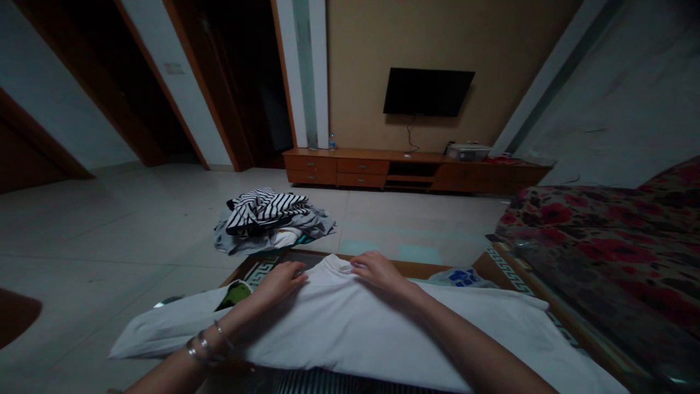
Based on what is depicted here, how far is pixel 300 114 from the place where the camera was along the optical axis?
1.702 m

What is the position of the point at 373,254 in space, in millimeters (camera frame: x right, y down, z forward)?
(50, 162, 401)

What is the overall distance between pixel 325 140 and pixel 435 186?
139.5cm

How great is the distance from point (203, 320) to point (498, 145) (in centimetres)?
266.3

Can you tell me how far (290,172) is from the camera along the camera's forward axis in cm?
185.9

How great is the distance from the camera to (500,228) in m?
1.138

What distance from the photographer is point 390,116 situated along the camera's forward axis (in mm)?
1742

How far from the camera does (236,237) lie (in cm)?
45.4

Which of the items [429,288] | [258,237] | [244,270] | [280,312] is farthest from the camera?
[244,270]

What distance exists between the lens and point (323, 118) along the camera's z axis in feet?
5.712

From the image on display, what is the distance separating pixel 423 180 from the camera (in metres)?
1.796

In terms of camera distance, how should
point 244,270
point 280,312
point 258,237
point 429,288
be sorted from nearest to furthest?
point 280,312 < point 429,288 < point 258,237 < point 244,270

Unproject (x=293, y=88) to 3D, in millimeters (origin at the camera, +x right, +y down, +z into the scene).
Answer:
(-536, -1370, 1546)

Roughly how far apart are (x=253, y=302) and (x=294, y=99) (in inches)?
80.75

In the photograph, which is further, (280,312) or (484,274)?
(484,274)

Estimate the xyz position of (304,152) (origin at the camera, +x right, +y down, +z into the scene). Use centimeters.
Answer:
(-56.2, -78.6, 199.6)

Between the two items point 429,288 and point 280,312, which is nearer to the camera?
point 280,312

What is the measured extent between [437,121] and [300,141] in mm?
1482

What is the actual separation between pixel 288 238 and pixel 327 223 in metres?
0.167

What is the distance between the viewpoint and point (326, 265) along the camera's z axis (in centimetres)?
44.3

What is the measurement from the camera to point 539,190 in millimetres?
913

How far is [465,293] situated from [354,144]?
6.397ft

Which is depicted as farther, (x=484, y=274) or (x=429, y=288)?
(x=484, y=274)
